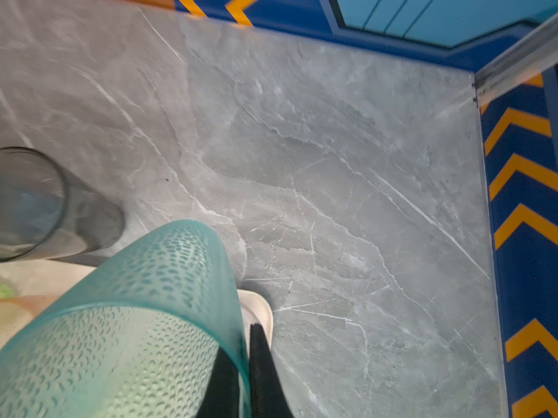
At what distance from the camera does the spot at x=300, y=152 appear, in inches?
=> 14.4 inches or so.
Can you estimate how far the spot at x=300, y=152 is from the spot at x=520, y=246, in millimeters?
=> I get 387 millimeters.
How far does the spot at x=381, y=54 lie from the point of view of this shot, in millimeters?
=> Around 451 millimeters.
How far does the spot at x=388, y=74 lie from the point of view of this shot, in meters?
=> Estimated at 0.431 meters.
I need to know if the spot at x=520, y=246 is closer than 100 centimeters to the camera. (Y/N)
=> Y
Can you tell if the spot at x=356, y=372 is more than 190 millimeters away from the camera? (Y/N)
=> Y
